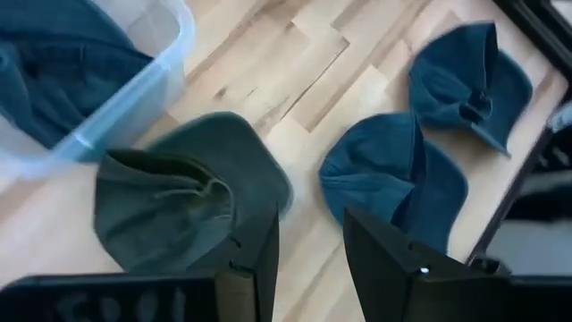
From the camera, how far is the grey-green hat seen at <165, 210>?
Answer: 343 millimeters or so.
